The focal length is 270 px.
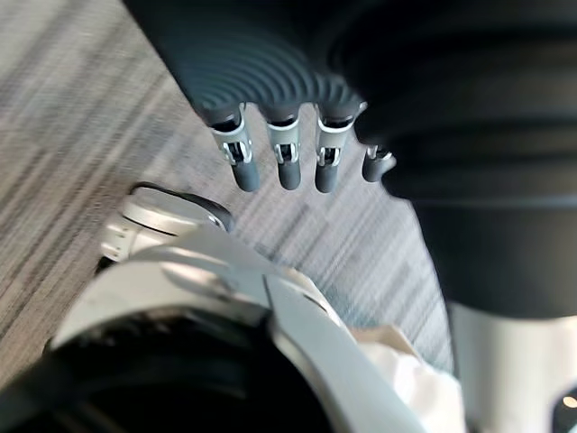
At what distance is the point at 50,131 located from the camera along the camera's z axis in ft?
1.426

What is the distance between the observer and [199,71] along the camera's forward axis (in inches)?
2.81

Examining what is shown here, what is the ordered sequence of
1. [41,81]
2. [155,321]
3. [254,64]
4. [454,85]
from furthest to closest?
[41,81]
[155,321]
[254,64]
[454,85]

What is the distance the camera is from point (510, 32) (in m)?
0.036

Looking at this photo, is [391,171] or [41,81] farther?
[41,81]

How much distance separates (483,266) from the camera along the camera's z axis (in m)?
0.054

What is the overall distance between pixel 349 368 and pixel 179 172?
484 mm

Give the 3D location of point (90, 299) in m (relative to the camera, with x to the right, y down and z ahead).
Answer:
(-0.107, 0.038, 0.142)

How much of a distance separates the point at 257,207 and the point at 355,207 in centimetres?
23.8

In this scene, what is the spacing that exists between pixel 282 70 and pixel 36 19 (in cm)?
59.1

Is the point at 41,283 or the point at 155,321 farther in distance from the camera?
the point at 41,283

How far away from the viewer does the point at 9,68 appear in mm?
405

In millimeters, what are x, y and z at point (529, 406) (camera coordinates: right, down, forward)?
(53, 42, 62)

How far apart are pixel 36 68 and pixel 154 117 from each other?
6.87 inches

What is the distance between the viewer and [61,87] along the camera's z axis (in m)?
0.432

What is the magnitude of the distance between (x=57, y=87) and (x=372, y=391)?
0.591m

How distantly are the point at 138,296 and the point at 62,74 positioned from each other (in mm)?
498

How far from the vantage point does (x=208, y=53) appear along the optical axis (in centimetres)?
6.5

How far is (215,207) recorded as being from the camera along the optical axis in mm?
516

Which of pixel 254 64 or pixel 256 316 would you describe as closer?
pixel 254 64

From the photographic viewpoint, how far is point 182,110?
0.494 m

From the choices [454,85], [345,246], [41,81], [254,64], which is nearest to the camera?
[454,85]

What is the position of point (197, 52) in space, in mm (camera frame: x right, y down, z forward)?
(-23, -41, 65)
